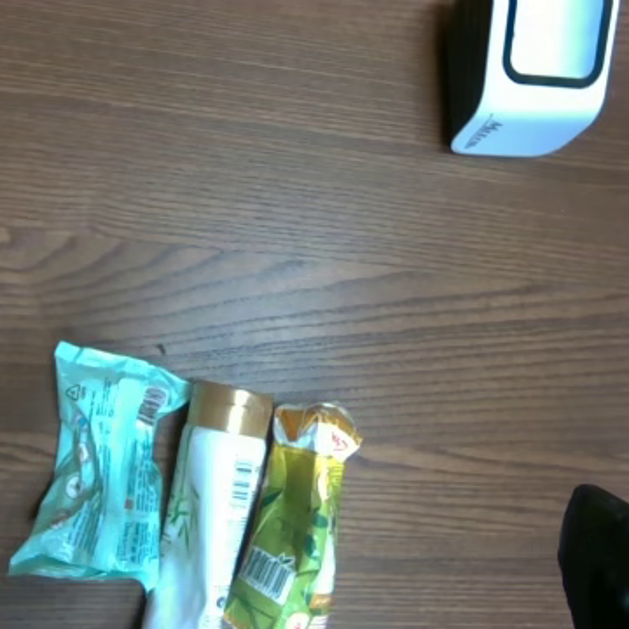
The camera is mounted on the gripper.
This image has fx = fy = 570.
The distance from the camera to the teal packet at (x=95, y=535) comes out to 30.4 cm.
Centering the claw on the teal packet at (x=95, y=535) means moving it 8.5 cm to the left and 16.8 cm down.
